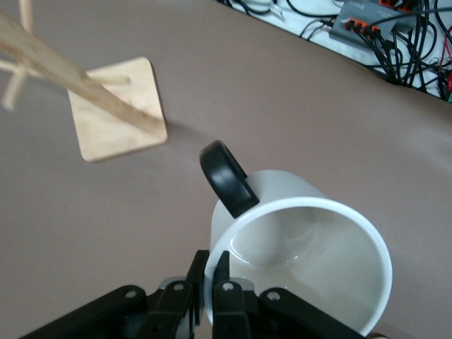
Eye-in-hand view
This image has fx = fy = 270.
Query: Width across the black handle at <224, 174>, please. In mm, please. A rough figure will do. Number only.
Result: 16
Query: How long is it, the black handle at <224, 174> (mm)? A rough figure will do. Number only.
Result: 36
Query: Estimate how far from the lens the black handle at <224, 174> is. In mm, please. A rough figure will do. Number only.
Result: 127
